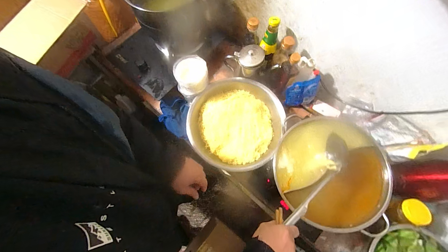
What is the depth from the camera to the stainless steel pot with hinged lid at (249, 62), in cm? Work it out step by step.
Edge pixels: (244, 46), (254, 75)
Physical size across the view ≈ 11.7 cm
Size in the image = √((254 - 244)² + (75 - 46)²) = 31 px
Focal length ≈ 190 px
Distance from the camera = focal length × physical size / size in the image = 190 × 11.7 / 31 = 71.7 cm
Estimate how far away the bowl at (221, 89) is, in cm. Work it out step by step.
Edge pixels: (186, 118), (286, 118)
Physical size across the view ≈ 37.9 cm
Size in the image = 286 - 186 = 100 px
Distance from the camera = focal length × physical size / size in the image = 190 × 37.9 / 100 = 72.0 cm
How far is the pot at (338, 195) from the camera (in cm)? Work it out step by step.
Edge pixels: (332, 117), (332, 232)
Physical size across the view ≈ 39.1 cm
Size in the image = 232 - 117 = 115 px
Distance from the camera = focal length × physical size / size in the image = 190 × 39.1 / 115 = 64.6 cm
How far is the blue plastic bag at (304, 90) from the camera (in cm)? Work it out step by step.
Edge pixels: (284, 104), (319, 75)
Physical size across the view ≈ 17.8 cm
Size in the image = √((319 - 284)² + (104 - 75)²) = 45 px
Distance from the camera = focal length × physical size / size in the image = 190 × 17.8 / 45 = 75.2 cm
